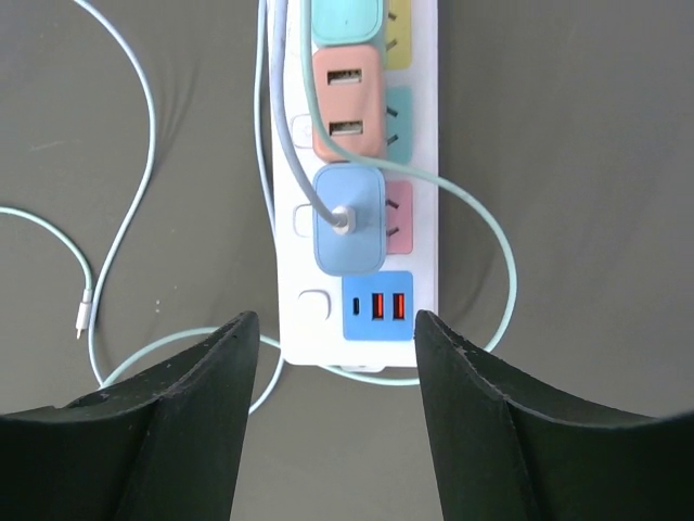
lens-to-blue USB panel @ <378, 307> distance: 20.4 cm
lens-to-spot at pixel <624, 94> distance: 20.6 cm
lens-to-strip @ <425, 240> distance: 19.7 cm
lens-to-blue adapter @ <349, 217> distance: 15.4 cm
lens-to-salmon adapter @ <347, 103> distance: 15.4 cm
